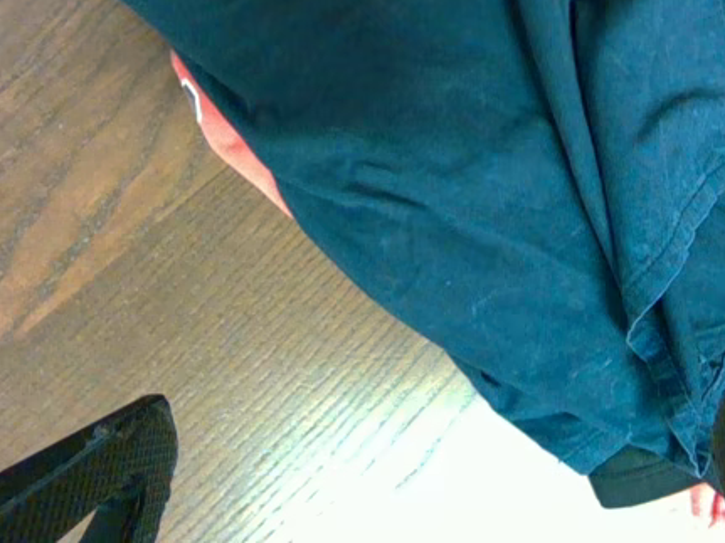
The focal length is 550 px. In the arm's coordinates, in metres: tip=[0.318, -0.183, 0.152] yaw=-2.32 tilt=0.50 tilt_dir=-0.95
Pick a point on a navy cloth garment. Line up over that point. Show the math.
Navy cloth garment: at (557, 121)
Going straight down, the gripper lands at: (402, 333)
Error right in the picture ≈ 0.058 m
Error up in the picture ≈ 0.088 m
Picture right, in the arm's axes = (cos(yaw), sin(yaw)) = (cos(-2.32), sin(-2.32)) = (-0.681, -0.732)
Picture up, in the arm's axes = (-sin(yaw), cos(yaw)) = (0.732, -0.681)
Move = error right * picture right + error up * picture up = 0.058 * (-0.681, -0.732) + 0.088 * (0.732, -0.681) = (0.025, -0.102) m
New position = tip + move = (0.318, -0.183) + (0.025, -0.102) = (0.343, -0.285) m
Distance to move = sqrt(0.025^2 + (-0.102)^2) = 0.105 m
Already lined up (within 0.02 m)? 0.105 >= 0.02, so no
